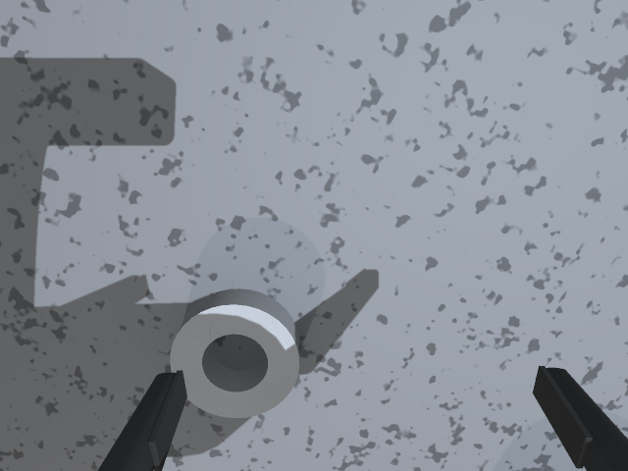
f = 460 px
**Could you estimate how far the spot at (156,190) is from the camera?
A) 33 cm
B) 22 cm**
B)

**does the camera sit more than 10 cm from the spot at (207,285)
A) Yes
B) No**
A)

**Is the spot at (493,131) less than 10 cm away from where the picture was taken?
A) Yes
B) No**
B)

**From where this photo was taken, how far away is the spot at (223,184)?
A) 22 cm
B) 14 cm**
A)

